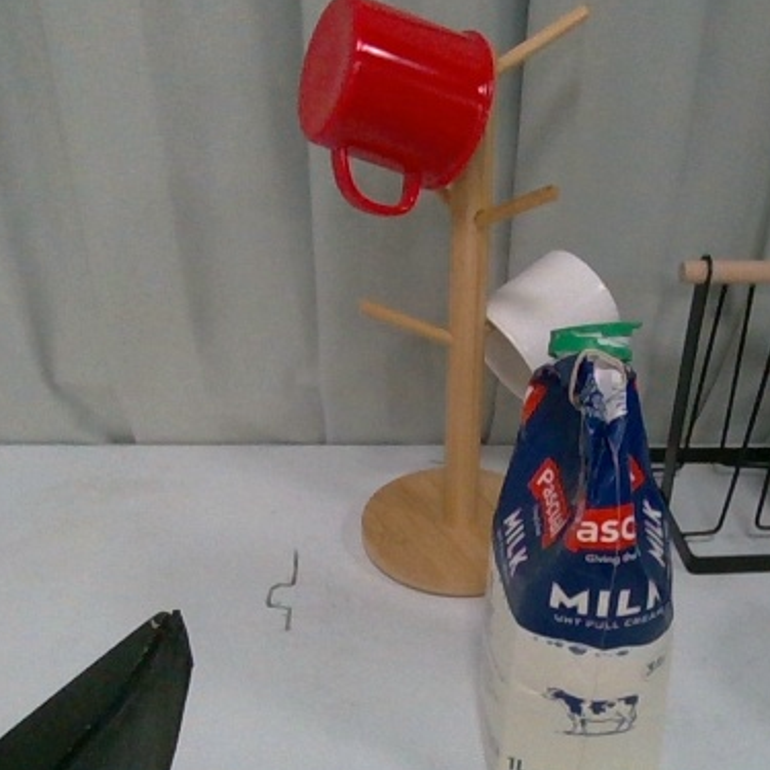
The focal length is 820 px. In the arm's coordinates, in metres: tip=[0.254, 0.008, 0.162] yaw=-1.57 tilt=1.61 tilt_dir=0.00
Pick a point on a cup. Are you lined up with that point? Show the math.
Cup: at (397, 87)
Where the gripper would land if lowered straight down: below the image
Error right in the image ≈ -0.025 m
Error up in the image ≈ 0.309 m
Image right, in the arm's axes = (cos(yaw), sin(yaw)) = (cos(-1.57), sin(-1.57)) = (0.001, -1.000)
Image up, in the arm's axes = (-sin(yaw), cos(yaw)) = (1.000, 0.001)
Move = error right × image right + error up × image up = -0.025 × (0.001, -1.000) + 0.309 × (1.000, 0.001) = (0.309, 0.025) m
Goal = tip + move = (0.254, 0.008) + (0.309, 0.025) = (0.563, 0.033) m
Length of the move = √(0.309² + 0.025²) = 0.310 m
Lined up (within 0.02 m)? 0.310 ≥ 0.02, so no
